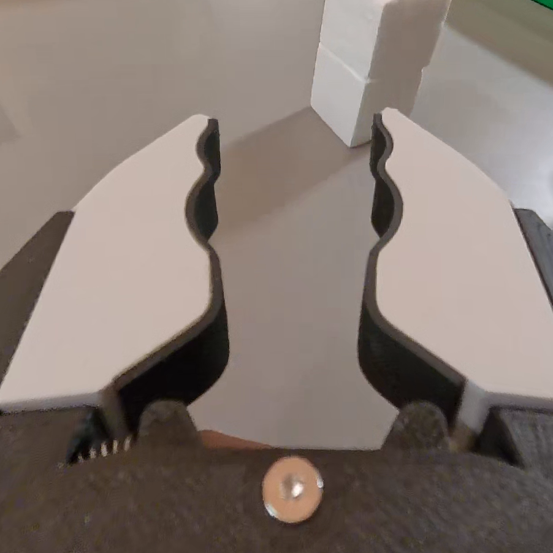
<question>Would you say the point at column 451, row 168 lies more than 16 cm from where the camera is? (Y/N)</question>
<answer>N.</answer>
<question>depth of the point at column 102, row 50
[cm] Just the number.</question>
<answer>33.5</answer>
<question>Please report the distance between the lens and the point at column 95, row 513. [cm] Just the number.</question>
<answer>5.7</answer>
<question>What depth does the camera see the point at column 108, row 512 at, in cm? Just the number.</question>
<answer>5.7</answer>
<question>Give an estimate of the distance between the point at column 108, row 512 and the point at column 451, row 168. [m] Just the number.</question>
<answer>0.080</answer>
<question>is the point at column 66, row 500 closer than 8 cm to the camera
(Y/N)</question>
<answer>Y.</answer>
